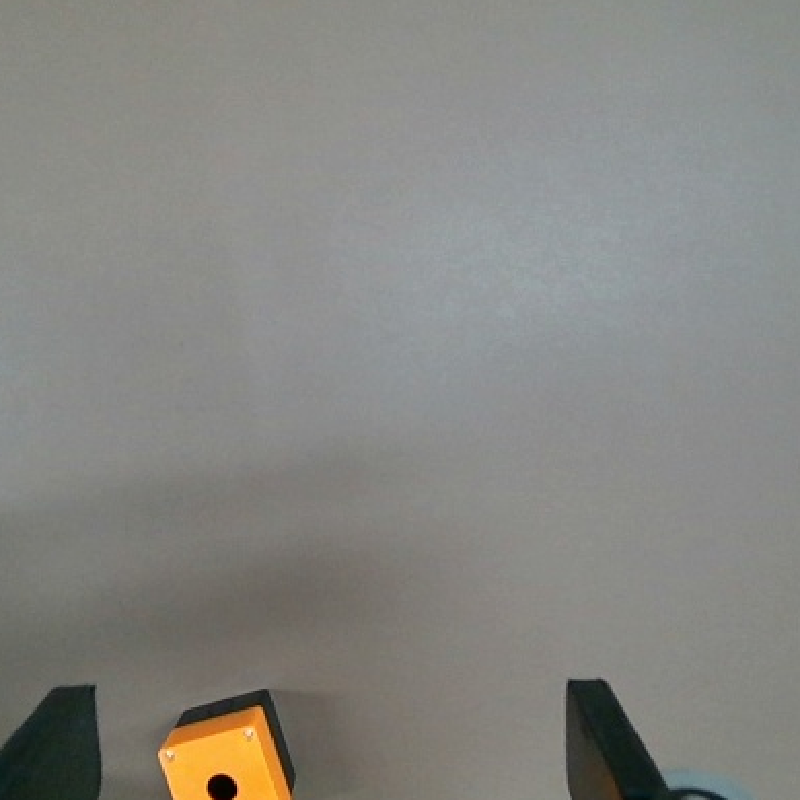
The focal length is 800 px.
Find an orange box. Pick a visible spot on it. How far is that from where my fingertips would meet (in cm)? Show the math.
Where the fingertips would meet: pixel (333, 696), depth ≈ 16.4 cm
Orange box: pixel (227, 768), depth ≈ 55.0 cm
Ahead = object depth - fingertip depth = 55.0 - 16.4 = 38.6 cm
Right of the fingertips ≈ -9.9 cm
Down from the fingertips ≈ 19.1 cm
Distance = √(ahead² + right² + down²) = √(38.6² + (-9.9)² + 19.1²) = 44.2 cm
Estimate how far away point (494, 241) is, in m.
0.580
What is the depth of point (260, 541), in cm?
60.0
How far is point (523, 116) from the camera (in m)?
0.573
